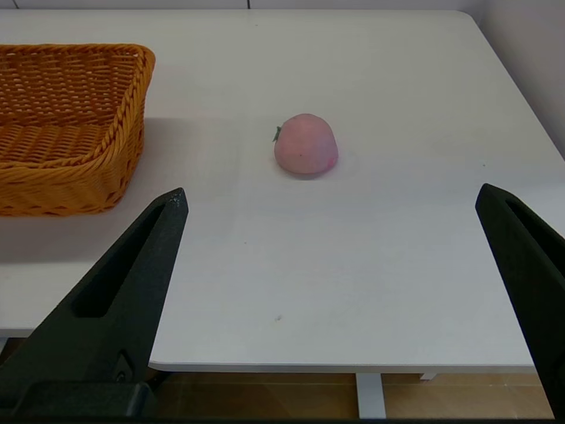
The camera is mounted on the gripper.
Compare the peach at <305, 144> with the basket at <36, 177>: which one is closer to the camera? the basket
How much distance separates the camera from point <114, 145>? 33.5 cm
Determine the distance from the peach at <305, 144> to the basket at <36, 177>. 23.8 cm
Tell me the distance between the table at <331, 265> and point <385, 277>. 4.9 cm
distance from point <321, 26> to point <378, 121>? 26.7 cm
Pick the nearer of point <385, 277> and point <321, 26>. point <385, 277>
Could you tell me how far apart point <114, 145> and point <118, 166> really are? 2.6 cm
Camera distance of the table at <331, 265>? 34.0 cm
